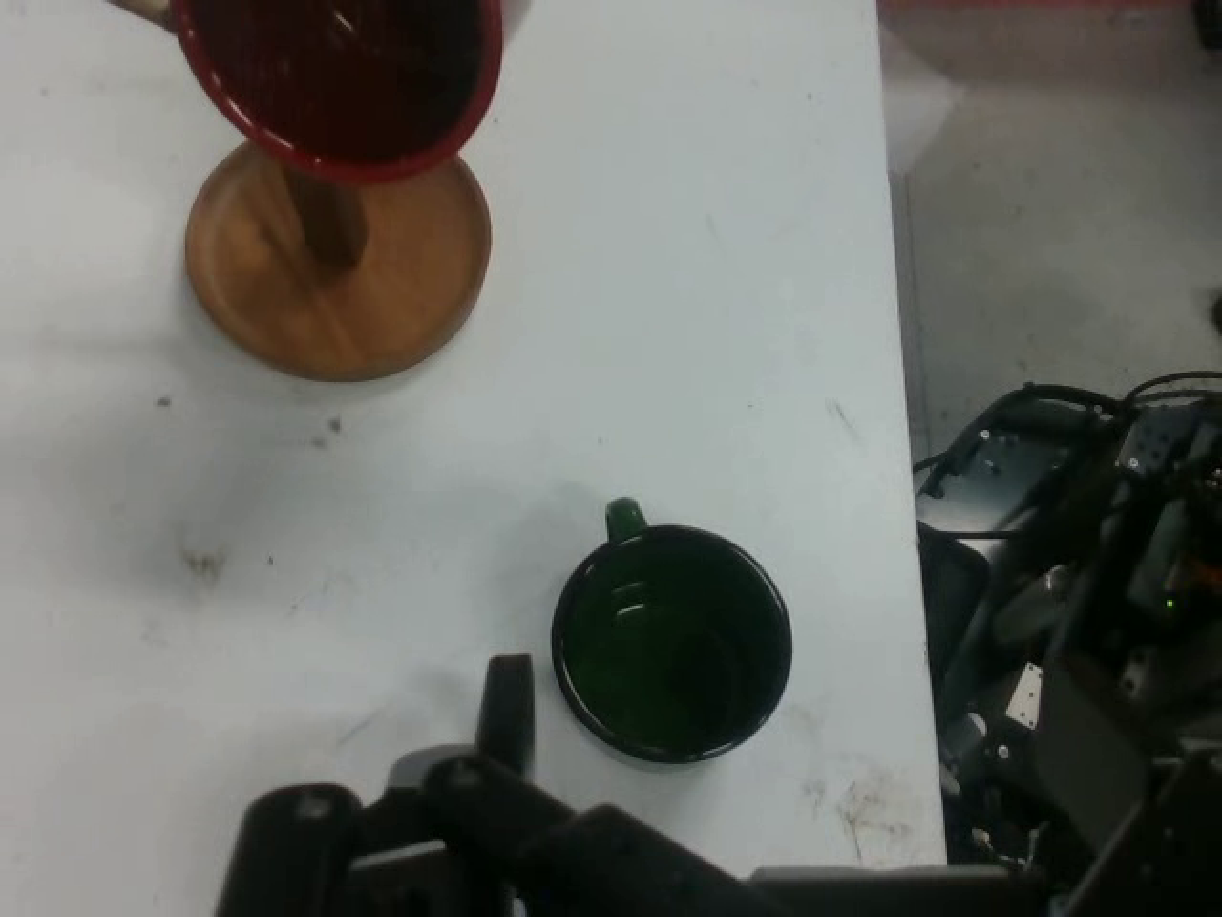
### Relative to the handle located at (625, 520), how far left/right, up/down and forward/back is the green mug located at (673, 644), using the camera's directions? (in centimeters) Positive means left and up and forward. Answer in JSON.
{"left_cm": -2.2, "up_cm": -5.7, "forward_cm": 4.2}

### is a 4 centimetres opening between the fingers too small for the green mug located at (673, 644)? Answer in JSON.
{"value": true}

